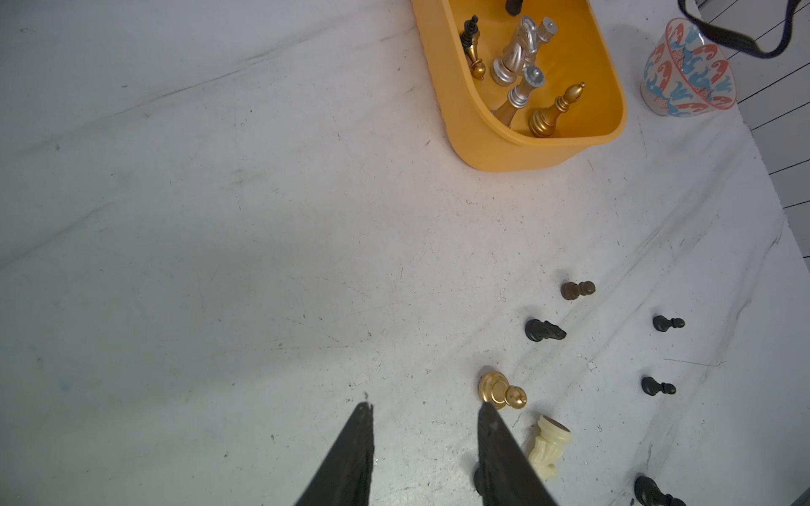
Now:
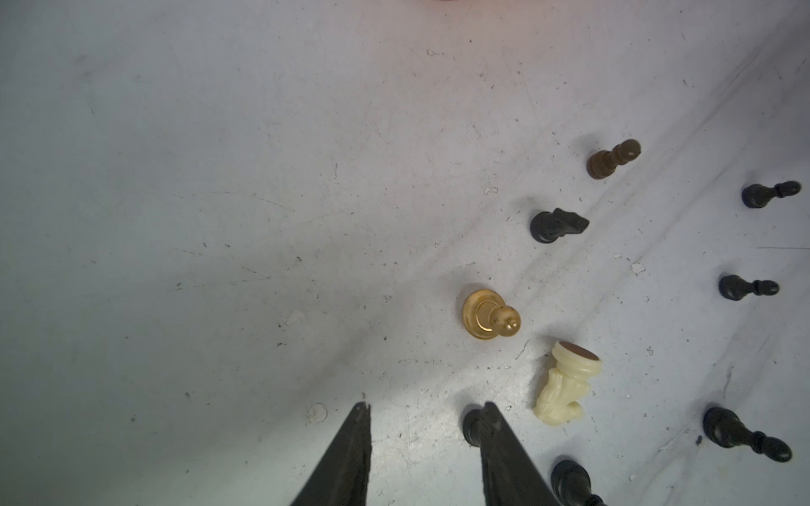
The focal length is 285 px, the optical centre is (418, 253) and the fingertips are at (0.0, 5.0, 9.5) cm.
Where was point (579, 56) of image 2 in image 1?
[557, 217]
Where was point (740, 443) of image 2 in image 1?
[658, 503]
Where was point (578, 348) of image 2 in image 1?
[555, 422]
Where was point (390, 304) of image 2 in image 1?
[429, 375]
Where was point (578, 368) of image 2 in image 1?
[556, 437]
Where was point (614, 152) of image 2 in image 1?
[579, 286]
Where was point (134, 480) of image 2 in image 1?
out of view
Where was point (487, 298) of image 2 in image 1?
[498, 378]
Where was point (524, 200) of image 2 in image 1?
[521, 308]
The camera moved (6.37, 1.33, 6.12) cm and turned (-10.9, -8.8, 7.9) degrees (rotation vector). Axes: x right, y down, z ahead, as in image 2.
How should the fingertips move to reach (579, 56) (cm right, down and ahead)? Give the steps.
Match in image 1: (557, 217)
Lens distortion: small, but non-square pixels can throw off triangulation
Depth ≈ 18.1 cm
Right of the camera ≈ 10.2 cm
Down from the camera ≈ -11.8 cm
From the fingertips = (right, down, depth) - fingertips = (10.2, -11.8, 18.1) - (0.0, 5.0, 9.5) = (10.2, -16.8, 8.6) cm
Between the fingers? no
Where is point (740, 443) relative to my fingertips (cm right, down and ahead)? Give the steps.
Match in image 1: (658, 503)
Lens distortion: small, but non-square pixels can throw off triangulation
Depth ≈ 16.4 cm
Right of the camera ≈ 18.6 cm
Down from the camera ≈ 10.3 cm
From the fingertips = (right, down, depth) - fingertips = (18.6, 10.3, 16.4) - (0.0, 5.0, 9.5) = (18.6, 5.3, 6.9) cm
Between the fingers? no
